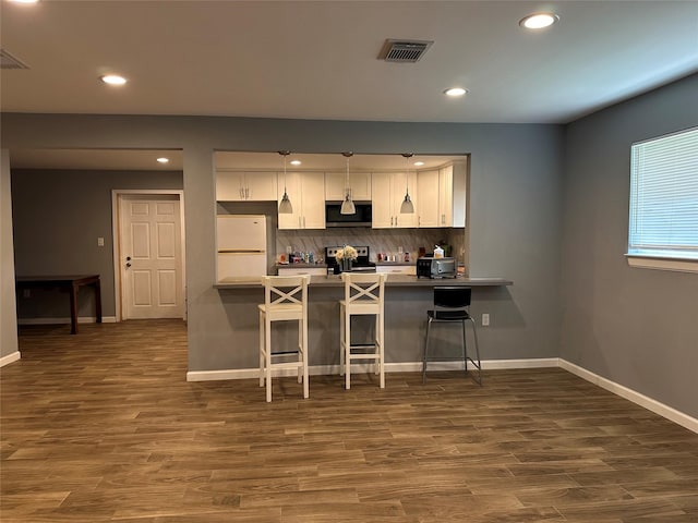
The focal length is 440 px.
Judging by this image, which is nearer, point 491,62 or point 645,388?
point 491,62

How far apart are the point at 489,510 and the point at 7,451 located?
289 cm

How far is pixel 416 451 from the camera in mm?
2750

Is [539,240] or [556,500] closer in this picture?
[556,500]

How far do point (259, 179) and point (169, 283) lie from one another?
2351 mm

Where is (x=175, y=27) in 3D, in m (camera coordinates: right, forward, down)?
(-0.88, 2.23, -1.18)

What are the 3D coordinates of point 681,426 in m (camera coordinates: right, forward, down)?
(2.31, 3.08, 1.15)

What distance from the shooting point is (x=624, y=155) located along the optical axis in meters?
3.61

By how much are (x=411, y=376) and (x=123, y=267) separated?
5208 mm

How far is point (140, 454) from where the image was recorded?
8.98ft

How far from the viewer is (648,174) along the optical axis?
3398mm

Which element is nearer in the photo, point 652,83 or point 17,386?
point 652,83

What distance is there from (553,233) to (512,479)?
2.74 meters

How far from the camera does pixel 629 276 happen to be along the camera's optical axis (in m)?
3.57

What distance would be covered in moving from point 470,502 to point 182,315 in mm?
6043

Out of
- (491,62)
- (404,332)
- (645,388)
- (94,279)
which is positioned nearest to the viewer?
(491,62)

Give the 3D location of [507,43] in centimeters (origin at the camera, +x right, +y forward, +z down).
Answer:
(87, 243, -120)

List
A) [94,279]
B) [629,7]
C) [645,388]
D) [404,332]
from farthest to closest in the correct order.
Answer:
[94,279], [404,332], [645,388], [629,7]

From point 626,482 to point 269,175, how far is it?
5.59 m

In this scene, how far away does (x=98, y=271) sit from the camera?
6973 millimetres

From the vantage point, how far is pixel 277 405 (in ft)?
11.5

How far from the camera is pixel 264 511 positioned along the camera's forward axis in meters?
2.17

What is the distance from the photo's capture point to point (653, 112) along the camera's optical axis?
329 centimetres
